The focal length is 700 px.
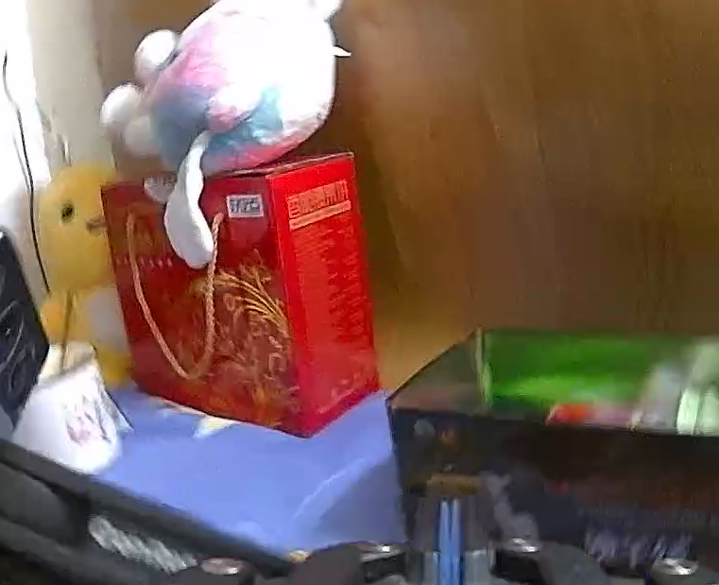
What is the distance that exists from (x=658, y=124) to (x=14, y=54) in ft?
2.61

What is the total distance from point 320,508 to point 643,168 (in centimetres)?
28.4

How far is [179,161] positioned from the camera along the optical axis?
0.49 meters

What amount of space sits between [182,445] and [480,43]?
0.36 meters

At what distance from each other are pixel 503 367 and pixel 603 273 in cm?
10.2

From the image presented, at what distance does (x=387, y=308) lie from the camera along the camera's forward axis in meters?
0.55

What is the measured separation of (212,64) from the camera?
45.7cm

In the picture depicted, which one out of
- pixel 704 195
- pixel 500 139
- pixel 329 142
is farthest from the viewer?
pixel 329 142

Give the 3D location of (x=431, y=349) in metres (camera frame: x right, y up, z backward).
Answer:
(0.055, -0.043, -0.537)

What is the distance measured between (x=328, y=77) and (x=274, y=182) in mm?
92

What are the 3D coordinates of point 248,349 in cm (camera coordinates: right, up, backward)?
(-8.1, -4.0, -50.8)

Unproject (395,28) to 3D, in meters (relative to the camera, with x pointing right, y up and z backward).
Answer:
(0.022, 0.193, -0.491)

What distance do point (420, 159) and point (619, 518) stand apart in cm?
30.8

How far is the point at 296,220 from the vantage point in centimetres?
47.7

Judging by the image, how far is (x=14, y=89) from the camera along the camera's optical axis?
0.82 m

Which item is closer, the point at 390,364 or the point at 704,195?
the point at 704,195

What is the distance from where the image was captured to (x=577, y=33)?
0.40 meters

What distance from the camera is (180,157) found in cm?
49.0

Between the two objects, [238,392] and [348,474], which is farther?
[238,392]

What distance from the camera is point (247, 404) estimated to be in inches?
20.65

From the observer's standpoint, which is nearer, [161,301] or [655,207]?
[655,207]

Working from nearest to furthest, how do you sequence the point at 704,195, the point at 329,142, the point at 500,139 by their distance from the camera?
the point at 704,195 < the point at 500,139 < the point at 329,142

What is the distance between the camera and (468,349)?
405 millimetres
